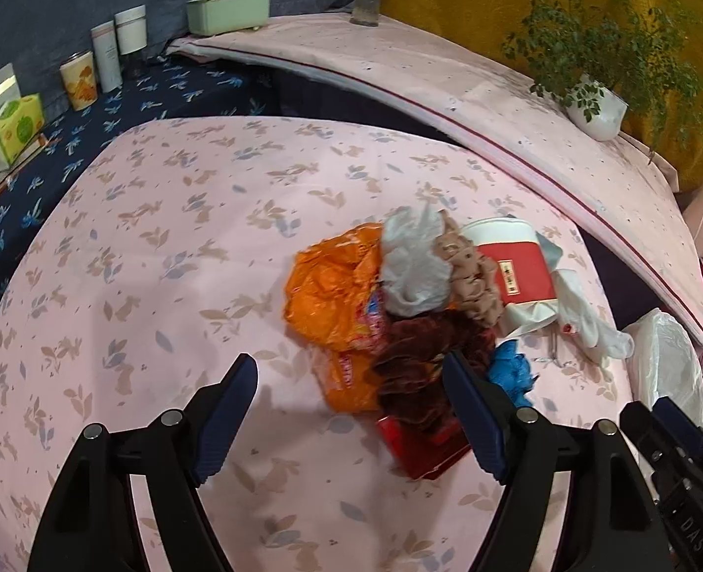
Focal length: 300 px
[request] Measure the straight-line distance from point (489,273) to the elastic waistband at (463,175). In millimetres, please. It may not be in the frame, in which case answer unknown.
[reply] unknown
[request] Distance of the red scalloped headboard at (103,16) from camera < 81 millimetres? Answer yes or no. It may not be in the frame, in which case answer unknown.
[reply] unknown
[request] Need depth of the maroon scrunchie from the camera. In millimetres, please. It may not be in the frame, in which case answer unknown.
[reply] About 148 millimetres from the camera.
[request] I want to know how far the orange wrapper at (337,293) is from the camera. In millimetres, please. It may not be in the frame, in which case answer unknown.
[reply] Estimated at 177 millimetres.
